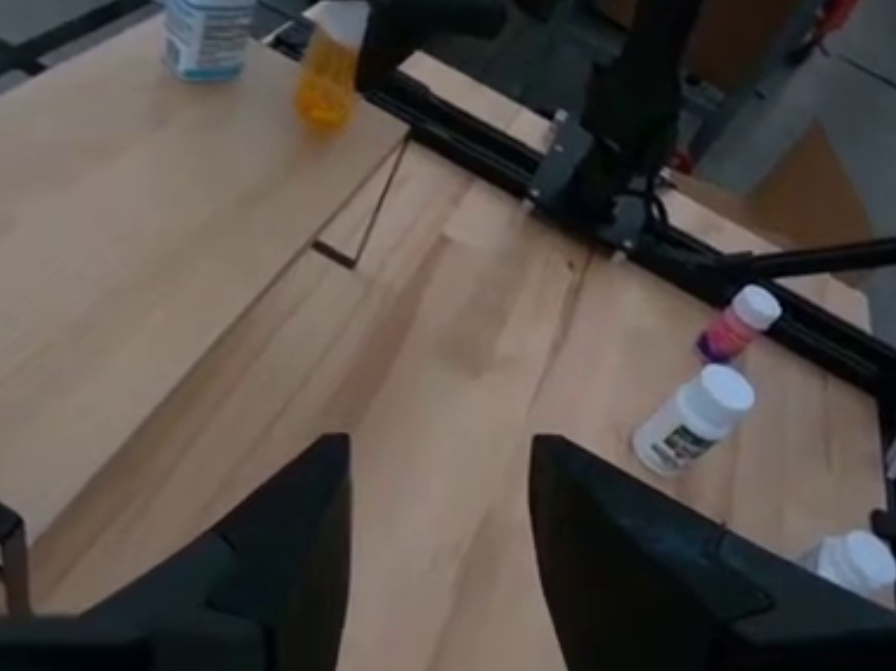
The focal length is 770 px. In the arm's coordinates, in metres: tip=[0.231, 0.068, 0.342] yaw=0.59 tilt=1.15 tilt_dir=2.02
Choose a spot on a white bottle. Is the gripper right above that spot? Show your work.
White bottle: pixel (211, 5)
Where the gripper would land: below the picture
Offset right in the picture ≈ -0.081 m
Offset up in the picture ≈ 0.416 m
Picture right, in the arm's axes = (cos(yaw), sin(yaw)) = (cos(0.59), sin(0.59)) = (0.831, 0.556)
Picture up, in the arm's axes = (-sin(yaw), cos(yaw)) = (-0.556, 0.831)
Move = offset right × picture right + offset up × picture up = -0.081 × (0.831, 0.556) + 0.416 × (-0.556, 0.831) = (-0.299, 0.301) m
Goal = tip + move = (0.231, 0.068) + (-0.299, 0.301) = (-0.068, 0.369) m
Length of the move = √((-0.299)² + 0.301²) = 0.424 m
Lined up (within 0.02 m)? 0.424 ≥ 0.02, so no
